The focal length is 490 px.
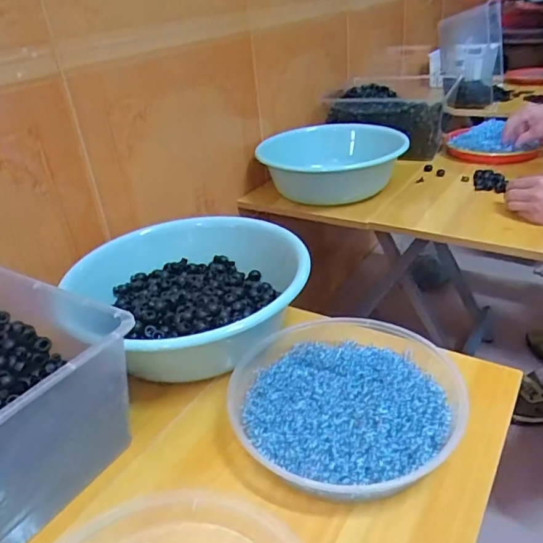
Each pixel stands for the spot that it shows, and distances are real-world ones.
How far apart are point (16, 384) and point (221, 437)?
218 millimetres

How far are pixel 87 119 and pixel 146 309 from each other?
29.9 centimetres

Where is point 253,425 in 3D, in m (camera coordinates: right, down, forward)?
(-0.017, 0.150, 0.479)

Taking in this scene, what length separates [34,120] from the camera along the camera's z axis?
2.020ft

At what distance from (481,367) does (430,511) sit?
7.48 inches

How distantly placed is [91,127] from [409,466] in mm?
594

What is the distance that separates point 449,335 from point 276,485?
97.0 centimetres

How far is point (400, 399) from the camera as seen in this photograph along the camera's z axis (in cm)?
49.8

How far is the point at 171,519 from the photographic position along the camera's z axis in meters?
0.414

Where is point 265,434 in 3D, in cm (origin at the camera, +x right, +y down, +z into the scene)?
(-0.6, 15.5, 46.8)

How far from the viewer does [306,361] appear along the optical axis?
0.552 metres

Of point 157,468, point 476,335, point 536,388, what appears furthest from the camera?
point 476,335

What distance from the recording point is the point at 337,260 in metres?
1.597

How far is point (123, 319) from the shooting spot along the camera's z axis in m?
0.444

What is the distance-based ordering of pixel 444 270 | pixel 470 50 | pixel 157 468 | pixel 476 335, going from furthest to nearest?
pixel 470 50, pixel 444 270, pixel 476 335, pixel 157 468

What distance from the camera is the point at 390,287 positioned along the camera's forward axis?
1212 mm

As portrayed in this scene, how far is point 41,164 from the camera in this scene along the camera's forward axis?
0.646 meters

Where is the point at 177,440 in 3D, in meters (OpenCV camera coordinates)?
(-0.095, 0.172, 0.501)

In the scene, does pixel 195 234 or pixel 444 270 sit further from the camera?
pixel 444 270

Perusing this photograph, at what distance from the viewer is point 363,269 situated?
162.4 centimetres

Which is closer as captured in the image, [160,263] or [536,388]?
[160,263]

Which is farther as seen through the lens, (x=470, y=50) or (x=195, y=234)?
(x=470, y=50)

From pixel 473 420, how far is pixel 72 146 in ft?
1.990
